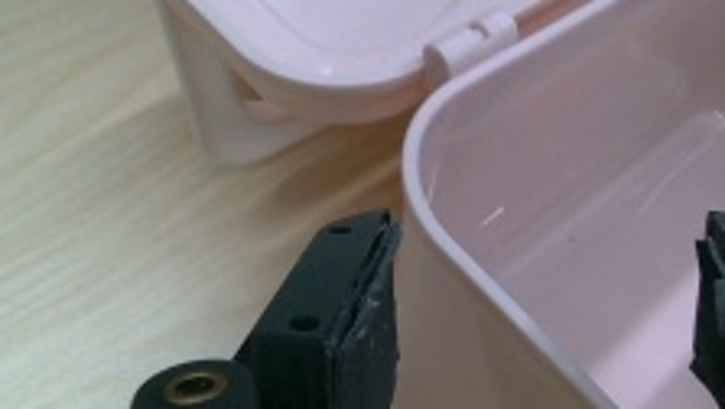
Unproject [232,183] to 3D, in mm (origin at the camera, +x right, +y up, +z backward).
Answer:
(-46, 7, -275)

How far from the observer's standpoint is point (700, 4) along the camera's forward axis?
0.651 feet

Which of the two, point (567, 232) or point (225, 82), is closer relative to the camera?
point (225, 82)

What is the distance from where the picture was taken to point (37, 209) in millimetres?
267

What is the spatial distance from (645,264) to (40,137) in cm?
23.2

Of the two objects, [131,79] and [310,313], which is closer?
[310,313]

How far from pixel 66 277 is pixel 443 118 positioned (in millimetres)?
166

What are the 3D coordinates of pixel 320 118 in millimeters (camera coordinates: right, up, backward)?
(-8, 19, -161)

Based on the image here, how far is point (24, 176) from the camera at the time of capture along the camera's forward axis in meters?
0.273

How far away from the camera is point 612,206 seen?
10.92 inches

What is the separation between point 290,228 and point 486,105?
0.427 feet

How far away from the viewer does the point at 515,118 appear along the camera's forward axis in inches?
6.79

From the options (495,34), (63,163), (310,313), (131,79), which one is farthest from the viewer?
(131,79)

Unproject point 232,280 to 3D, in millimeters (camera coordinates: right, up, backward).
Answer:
(-43, -27, -255)

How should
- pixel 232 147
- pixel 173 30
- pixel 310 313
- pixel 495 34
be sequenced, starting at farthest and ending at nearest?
pixel 232 147, pixel 173 30, pixel 495 34, pixel 310 313

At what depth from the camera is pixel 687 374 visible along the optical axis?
9.46 inches

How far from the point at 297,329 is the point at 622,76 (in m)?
0.161

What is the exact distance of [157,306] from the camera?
0.249 m

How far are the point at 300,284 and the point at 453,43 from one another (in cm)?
7.5

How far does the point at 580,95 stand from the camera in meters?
0.191

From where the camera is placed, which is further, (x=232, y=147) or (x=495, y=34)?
(x=232, y=147)

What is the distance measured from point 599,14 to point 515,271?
0.124 m

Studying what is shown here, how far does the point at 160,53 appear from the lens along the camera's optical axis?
0.306 meters
